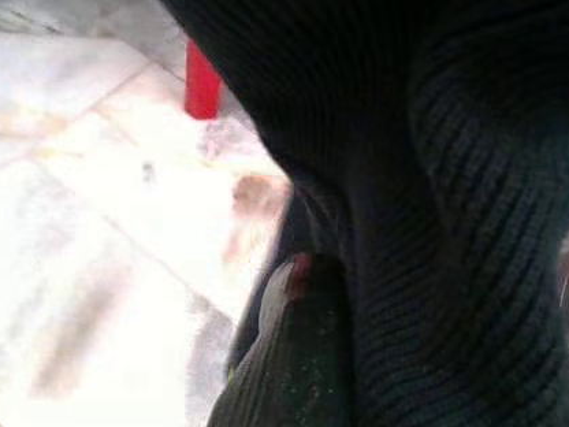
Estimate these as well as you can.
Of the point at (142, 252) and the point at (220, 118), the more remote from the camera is the point at (220, 118).
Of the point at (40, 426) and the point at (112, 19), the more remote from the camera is the point at (112, 19).
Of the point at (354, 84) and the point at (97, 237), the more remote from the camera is the point at (97, 237).
